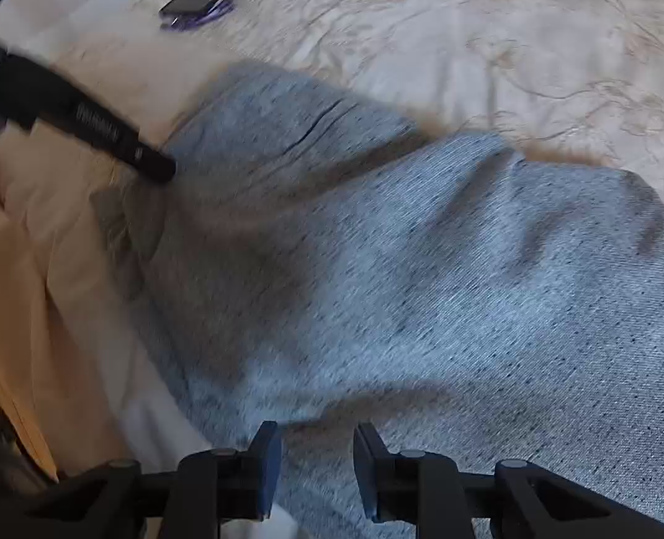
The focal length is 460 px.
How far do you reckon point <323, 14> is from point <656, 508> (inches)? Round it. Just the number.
17
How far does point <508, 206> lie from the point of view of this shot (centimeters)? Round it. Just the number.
22
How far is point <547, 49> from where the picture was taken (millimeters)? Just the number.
292
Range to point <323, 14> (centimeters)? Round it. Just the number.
37
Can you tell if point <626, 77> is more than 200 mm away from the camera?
Yes.
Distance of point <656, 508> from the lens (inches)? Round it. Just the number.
6
